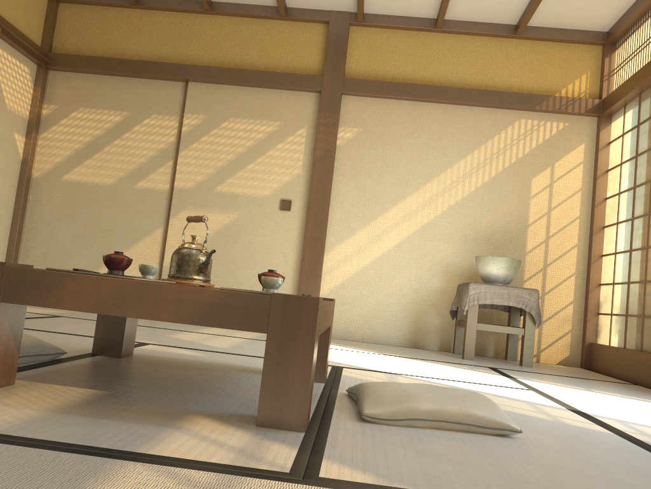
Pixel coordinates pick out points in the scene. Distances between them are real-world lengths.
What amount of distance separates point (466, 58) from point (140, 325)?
367 centimetres

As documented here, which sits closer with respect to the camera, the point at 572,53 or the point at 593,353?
the point at 593,353

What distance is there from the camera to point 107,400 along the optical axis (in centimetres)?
157

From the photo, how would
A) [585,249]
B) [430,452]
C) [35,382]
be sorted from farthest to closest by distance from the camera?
[585,249], [35,382], [430,452]

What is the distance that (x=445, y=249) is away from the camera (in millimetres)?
5031

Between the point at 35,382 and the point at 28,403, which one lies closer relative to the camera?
the point at 28,403

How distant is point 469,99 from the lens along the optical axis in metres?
5.08

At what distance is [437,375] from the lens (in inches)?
121

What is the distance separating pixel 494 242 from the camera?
5.01 meters

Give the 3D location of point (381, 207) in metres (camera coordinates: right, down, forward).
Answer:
(0.51, -0.33, 5.10)

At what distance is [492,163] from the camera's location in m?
5.08

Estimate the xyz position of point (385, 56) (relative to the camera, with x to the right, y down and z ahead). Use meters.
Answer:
(0.56, -1.74, 5.24)

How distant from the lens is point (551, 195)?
502 centimetres

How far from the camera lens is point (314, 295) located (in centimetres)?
499

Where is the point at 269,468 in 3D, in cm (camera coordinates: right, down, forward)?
(-11, 45, 114)

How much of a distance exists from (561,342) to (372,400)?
145 inches

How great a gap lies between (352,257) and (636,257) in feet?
7.41

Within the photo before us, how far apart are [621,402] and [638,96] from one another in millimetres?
2819

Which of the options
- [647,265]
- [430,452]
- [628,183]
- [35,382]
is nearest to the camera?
[430,452]

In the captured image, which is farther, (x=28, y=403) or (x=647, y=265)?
(x=647, y=265)

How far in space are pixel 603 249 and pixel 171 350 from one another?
3.80 metres

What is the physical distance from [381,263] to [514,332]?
130cm

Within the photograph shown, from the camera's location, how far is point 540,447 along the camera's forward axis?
5.23 feet
